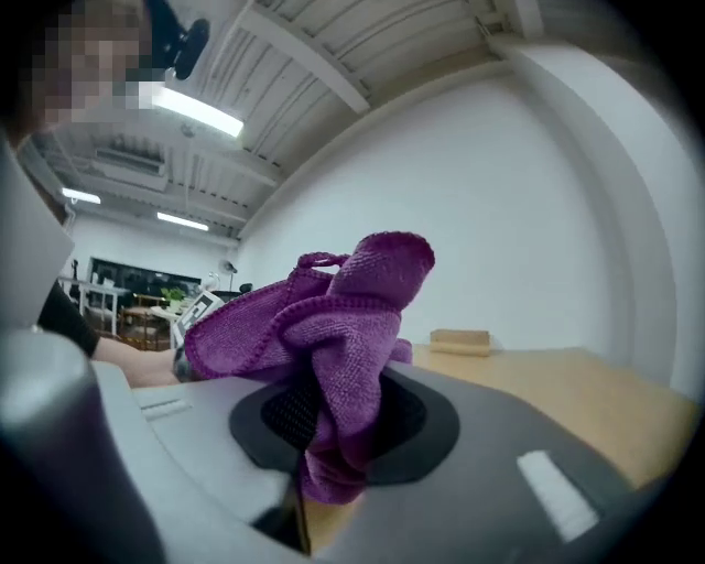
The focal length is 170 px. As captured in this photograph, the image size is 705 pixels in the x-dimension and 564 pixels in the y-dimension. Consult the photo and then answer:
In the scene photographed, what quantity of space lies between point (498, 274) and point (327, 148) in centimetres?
185.1

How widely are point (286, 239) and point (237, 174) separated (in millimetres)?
1728

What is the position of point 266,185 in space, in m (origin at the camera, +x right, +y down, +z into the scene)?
(-1.483, -1.609, 2.542)

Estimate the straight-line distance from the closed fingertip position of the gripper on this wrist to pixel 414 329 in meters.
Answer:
0.771

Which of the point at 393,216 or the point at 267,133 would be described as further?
the point at 267,133

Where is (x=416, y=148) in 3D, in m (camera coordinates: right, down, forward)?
(0.444, -0.861, 0.909)

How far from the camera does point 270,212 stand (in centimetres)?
239.7

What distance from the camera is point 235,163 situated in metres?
1.725

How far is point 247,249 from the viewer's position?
295.8 centimetres

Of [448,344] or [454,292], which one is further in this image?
[454,292]

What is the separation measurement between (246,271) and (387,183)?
2824 mm

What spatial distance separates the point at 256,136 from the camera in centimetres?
157.3

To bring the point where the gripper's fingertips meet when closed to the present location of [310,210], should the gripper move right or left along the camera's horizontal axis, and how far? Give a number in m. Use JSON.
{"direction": "left", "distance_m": 0.407}

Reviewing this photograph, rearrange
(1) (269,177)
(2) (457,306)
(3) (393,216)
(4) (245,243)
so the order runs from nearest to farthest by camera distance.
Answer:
(2) (457,306), (3) (393,216), (1) (269,177), (4) (245,243)

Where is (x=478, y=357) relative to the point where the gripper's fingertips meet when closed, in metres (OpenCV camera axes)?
(0.451, 0.226, 0.356)

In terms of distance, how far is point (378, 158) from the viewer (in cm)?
112.4

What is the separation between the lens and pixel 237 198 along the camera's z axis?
2836 mm

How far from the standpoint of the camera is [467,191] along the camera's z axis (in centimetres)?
68.4

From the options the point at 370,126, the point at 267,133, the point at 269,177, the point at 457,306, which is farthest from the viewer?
the point at 269,177

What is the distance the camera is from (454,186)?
733 millimetres

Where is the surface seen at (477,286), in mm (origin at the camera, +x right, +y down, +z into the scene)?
(546, 43, 617)

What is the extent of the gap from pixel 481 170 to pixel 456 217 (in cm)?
30.5

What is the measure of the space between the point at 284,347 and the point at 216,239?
4.566 metres

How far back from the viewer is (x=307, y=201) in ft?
5.577

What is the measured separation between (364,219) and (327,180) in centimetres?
76.0

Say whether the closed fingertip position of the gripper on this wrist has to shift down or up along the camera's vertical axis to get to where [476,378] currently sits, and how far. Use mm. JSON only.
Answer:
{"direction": "down", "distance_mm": 201}

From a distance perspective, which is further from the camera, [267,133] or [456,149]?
[267,133]
